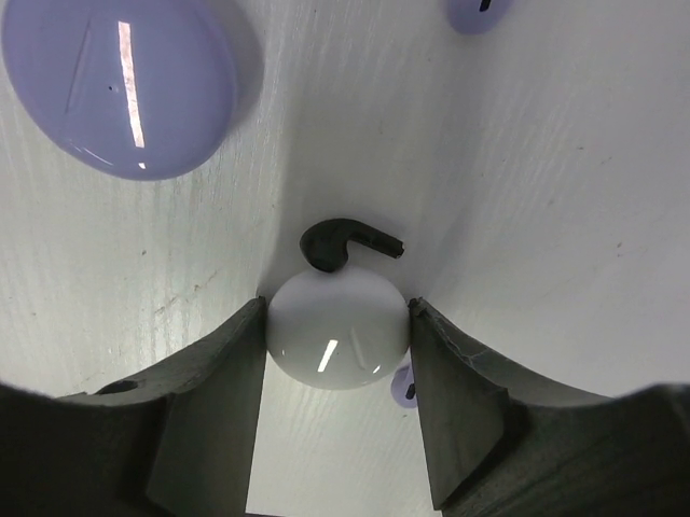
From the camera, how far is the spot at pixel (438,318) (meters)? 0.120 m
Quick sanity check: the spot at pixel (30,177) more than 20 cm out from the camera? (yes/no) no
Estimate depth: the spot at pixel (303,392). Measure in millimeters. 179 mm
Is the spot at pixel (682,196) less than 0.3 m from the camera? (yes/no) yes
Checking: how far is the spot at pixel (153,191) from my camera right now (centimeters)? 12.5 cm
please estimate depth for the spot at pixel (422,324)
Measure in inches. 5.0 in
